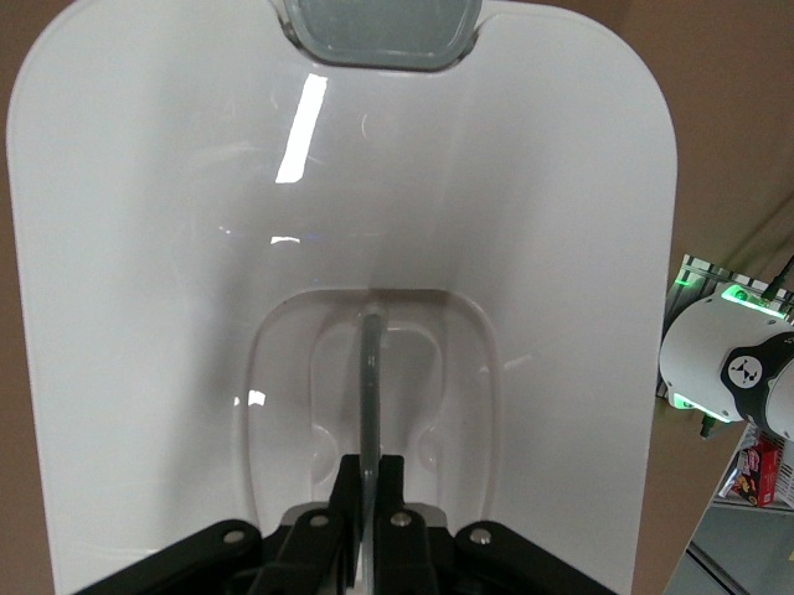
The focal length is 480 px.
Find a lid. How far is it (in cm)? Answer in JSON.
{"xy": [161, 247], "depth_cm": 18.1}
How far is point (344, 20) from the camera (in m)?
0.170
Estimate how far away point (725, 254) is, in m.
0.627
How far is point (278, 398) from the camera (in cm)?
20.1
